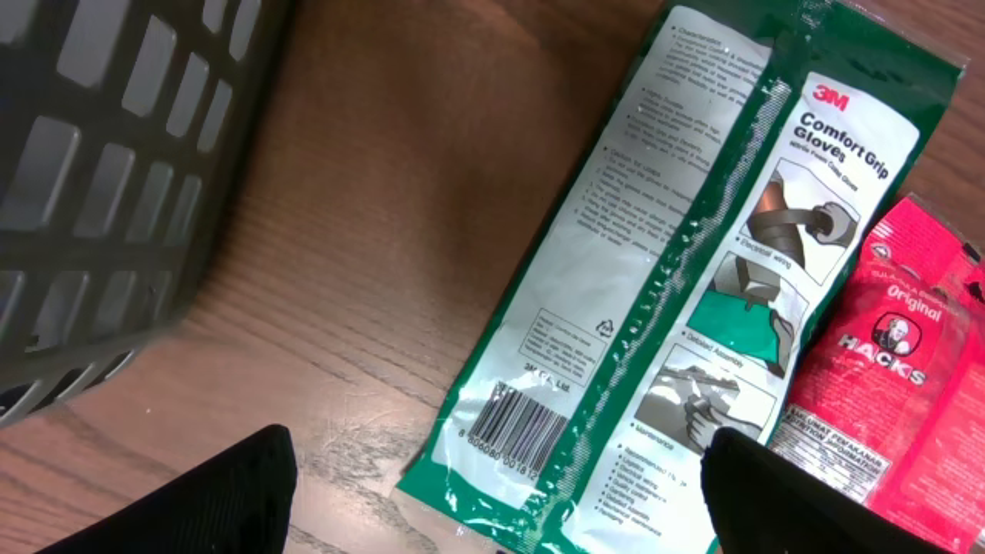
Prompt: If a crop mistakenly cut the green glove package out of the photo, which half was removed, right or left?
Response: right

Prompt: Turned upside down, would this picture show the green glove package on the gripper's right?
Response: no

